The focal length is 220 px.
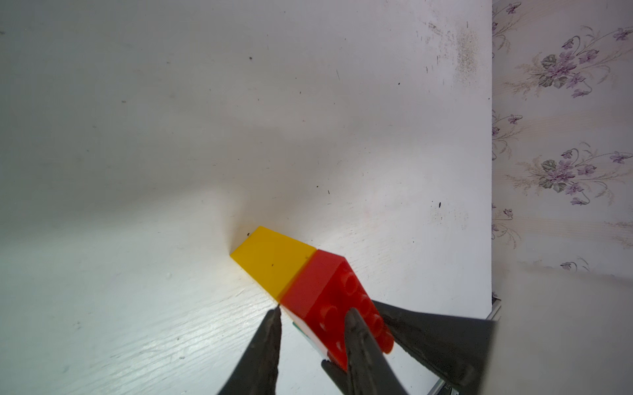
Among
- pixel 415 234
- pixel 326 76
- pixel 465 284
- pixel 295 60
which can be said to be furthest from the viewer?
pixel 465 284

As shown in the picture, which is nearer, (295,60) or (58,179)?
(58,179)

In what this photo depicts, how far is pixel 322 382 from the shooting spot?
231 millimetres

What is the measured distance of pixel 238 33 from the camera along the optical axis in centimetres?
16.8

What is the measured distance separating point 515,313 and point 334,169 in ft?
2.299

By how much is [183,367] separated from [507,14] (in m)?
0.843

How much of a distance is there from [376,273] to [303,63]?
235 millimetres

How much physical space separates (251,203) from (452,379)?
0.519 ft

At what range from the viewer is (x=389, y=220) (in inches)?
11.38

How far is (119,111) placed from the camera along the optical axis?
130 millimetres

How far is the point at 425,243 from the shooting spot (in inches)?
13.74

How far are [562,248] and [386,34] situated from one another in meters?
0.611

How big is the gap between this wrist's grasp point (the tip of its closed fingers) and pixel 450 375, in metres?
0.079

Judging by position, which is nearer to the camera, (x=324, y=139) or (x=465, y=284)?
(x=324, y=139)

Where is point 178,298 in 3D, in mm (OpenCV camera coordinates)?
(-92, 66, 150)

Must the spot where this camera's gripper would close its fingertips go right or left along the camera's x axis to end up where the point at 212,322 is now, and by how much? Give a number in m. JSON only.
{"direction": "left", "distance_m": 0.075}

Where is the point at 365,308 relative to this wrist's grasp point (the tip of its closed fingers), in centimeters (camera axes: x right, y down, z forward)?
(2.6, 0.3, 1.5)

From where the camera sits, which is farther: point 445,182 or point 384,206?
point 445,182

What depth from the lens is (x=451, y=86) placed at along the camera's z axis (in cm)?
38.5

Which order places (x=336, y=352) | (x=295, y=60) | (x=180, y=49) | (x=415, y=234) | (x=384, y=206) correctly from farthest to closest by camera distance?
1. (x=415, y=234)
2. (x=384, y=206)
3. (x=295, y=60)
4. (x=180, y=49)
5. (x=336, y=352)

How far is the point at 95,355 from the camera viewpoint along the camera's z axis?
127 mm

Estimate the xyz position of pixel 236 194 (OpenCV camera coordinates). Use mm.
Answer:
(-59, 0, 171)

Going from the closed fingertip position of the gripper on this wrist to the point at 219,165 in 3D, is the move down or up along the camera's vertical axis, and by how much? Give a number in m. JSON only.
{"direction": "up", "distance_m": 0.071}

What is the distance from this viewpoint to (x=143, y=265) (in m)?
0.138

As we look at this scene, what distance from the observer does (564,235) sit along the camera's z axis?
50.1 centimetres

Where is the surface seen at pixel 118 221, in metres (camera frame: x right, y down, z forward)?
(-0.115, 0.015, 0.131)

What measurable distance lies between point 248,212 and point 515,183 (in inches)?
26.61
